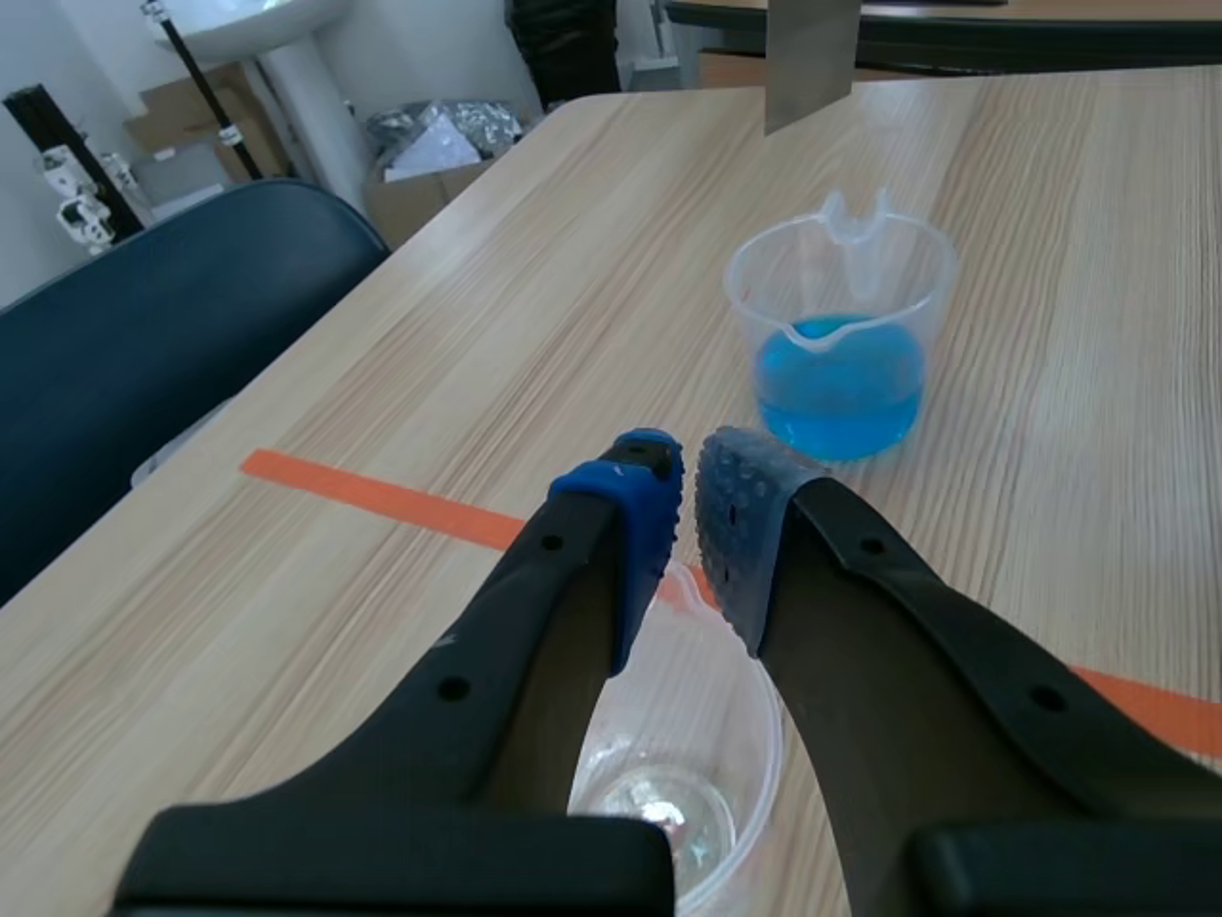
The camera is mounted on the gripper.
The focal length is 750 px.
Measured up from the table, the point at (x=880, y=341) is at 7 cm.
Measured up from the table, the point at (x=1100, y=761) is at 20 cm.
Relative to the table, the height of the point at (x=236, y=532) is 0 cm.
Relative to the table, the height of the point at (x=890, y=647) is 19 cm.
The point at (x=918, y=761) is 19 cm above the table.
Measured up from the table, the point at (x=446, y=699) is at 21 cm.
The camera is 26 cm above the table.
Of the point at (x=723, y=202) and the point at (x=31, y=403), the point at (x=31, y=403) is higher.
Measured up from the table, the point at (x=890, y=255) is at 7 cm.
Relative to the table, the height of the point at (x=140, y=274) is 6 cm.
